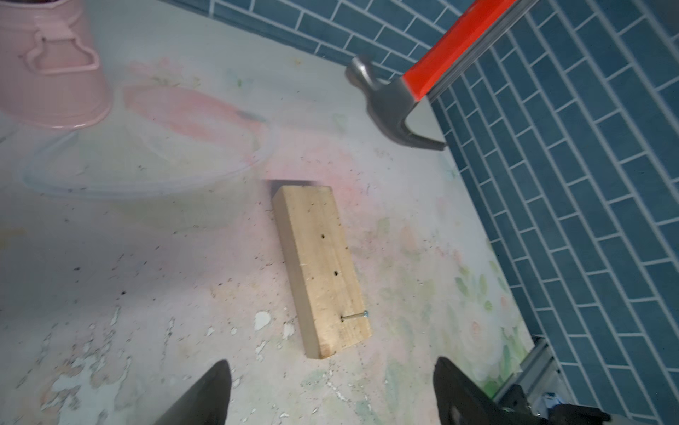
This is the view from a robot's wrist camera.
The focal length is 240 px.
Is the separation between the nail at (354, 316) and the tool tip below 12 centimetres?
Nope.

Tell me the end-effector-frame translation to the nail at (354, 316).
2.9 centimetres to the right, 13.9 centimetres down, 15.7 centimetres forward.

